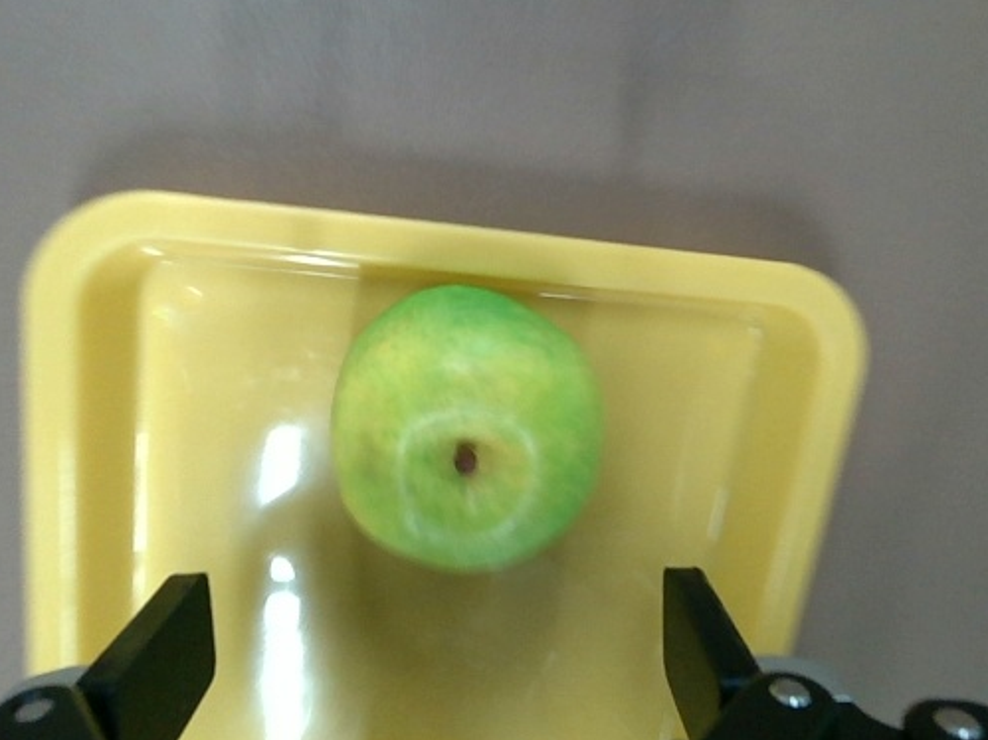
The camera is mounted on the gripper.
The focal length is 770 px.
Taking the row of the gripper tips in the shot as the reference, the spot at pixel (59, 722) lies below it.
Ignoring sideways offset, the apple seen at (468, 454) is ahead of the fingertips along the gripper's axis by 4.4 cm.
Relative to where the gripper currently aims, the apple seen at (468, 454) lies 0.5 cm right and 1.5 cm up.
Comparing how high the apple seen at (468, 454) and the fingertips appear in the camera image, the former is higher.
